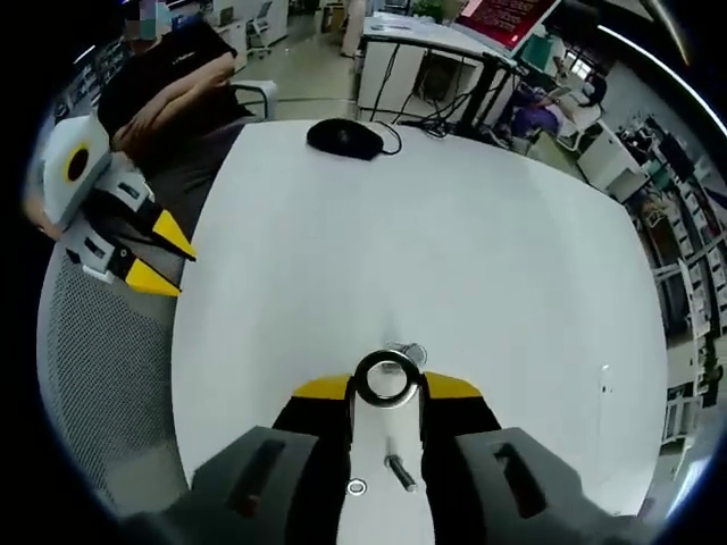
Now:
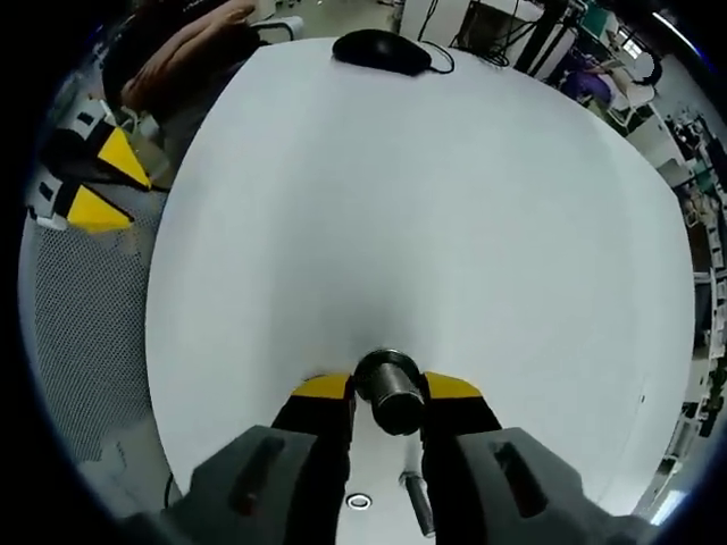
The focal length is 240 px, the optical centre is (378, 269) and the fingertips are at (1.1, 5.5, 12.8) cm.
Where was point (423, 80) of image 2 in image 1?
[377, 162]
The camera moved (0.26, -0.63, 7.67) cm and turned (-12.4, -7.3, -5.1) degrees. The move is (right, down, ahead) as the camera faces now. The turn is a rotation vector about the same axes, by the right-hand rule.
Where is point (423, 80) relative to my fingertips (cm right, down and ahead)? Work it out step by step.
In image 1: (377, 162)
Lens distortion: too large to triangulate
Estimated depth ≈ 19.1 cm
Right of the camera ≈ 4.7 cm
Down from the camera ≈ -20.1 cm
Offset = (right, down, depth) - fingertips = (4.7, -20.1, 19.1) - (1.1, 5.5, 12.8) = (3.6, -25.6, 6.3) cm
Between the fingers? no
